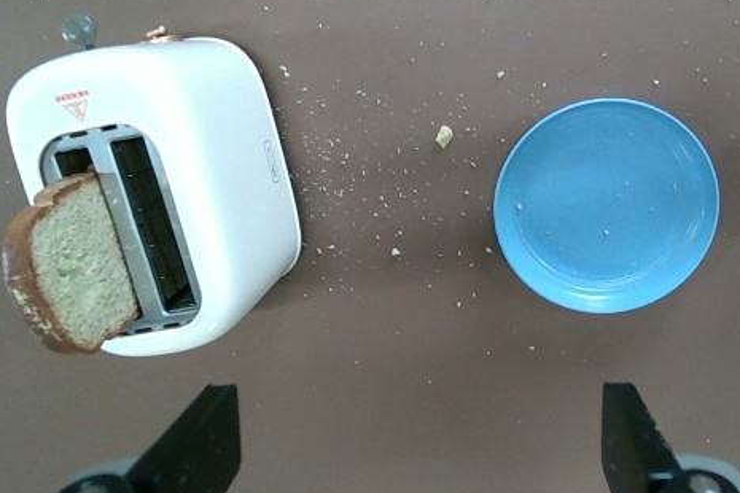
[request] Gripper-frame vertical error to the toaster near [167, 115]?
1) 7cm up
2) 7cm down
[reply] 1
[request] How far must the fingertips go to be at the slice near [66, 271]?
1) 8cm
2) 20cm
3) 32cm
4) 13cm
[reply] 3
[request] do i go right to grab the toaster near [167, 115]?
1) No
2) Yes
[reply] 1
[request] how far do I still have to push forward to be even with the toaster near [167, 115]
1) 17cm
2) 37cm
3) 25cm
4) 12cm
[reply] 3
